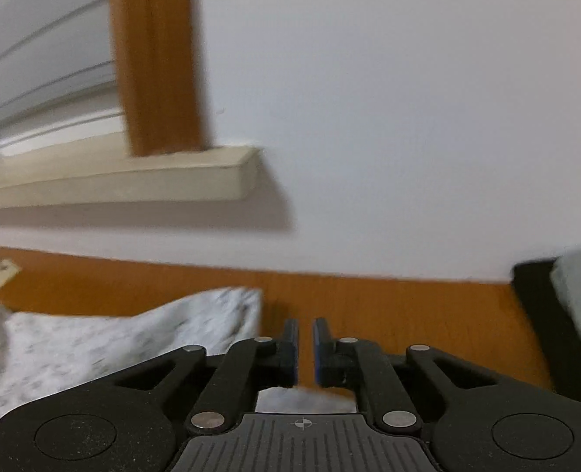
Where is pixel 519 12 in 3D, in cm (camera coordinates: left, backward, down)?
(-16.1, -14.8, -16.5)

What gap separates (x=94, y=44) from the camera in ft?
0.882

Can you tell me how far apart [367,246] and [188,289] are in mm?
160

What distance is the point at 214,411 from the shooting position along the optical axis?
0.059m

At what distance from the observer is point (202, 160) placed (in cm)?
21.9

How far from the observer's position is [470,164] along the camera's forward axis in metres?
0.217

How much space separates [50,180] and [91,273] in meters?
0.109

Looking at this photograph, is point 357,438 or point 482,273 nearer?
point 357,438

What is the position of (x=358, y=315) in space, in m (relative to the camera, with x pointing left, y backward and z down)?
(-0.052, -0.244, 0.061)

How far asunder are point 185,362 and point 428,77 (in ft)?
0.722

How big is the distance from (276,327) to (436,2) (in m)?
0.264

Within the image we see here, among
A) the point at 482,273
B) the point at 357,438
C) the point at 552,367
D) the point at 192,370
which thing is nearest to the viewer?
the point at 357,438

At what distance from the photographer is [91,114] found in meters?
0.332

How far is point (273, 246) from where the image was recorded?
27.9 centimetres

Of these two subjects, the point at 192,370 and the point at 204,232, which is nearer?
the point at 192,370

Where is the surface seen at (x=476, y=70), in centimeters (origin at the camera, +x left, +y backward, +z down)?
(-12.9, -18.1, -11.9)

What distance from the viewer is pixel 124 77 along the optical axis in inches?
8.09

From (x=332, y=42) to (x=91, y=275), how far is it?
30.5 centimetres

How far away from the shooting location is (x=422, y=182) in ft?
0.761

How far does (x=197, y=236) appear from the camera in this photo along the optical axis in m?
0.284

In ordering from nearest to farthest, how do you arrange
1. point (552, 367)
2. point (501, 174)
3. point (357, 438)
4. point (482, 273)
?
point (357, 438) < point (552, 367) < point (501, 174) < point (482, 273)

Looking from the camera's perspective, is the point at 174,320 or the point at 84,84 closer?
the point at 174,320

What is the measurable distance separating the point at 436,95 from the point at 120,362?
0.922 ft
